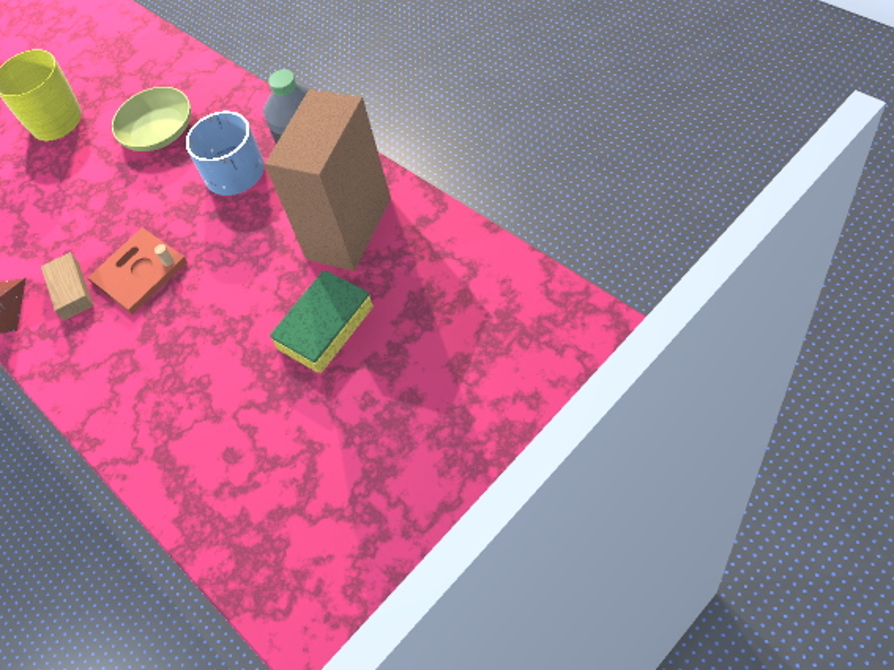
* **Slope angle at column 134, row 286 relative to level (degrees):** 1
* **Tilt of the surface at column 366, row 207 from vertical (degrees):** 0
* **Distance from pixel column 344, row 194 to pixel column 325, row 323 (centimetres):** 14.1
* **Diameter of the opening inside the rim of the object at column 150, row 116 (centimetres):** 10.8
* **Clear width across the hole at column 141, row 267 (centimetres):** 2.8
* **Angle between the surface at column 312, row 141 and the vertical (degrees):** 90
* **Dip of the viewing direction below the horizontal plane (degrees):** 58
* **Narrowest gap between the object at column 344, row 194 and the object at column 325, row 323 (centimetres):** 2.5
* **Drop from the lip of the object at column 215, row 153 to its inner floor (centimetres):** 6.0
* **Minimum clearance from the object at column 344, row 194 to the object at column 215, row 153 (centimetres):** 11.5
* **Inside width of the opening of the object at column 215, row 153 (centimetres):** 7.7
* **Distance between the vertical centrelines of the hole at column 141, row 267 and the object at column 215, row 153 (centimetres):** 17.9
